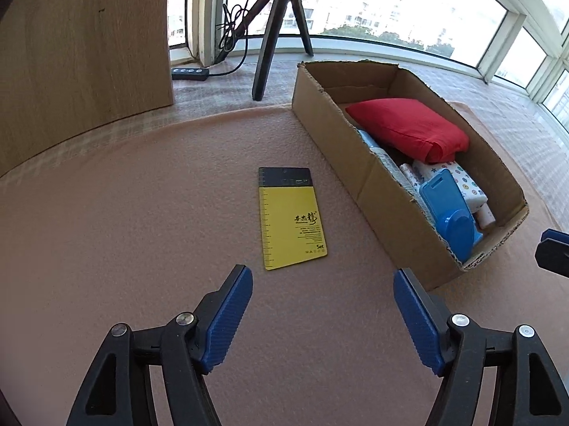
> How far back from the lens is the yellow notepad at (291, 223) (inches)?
8.8 inches
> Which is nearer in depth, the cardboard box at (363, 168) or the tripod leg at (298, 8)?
the cardboard box
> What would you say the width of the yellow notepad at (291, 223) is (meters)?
0.055 meters
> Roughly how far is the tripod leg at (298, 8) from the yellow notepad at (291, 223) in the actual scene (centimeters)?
35.1 centimeters
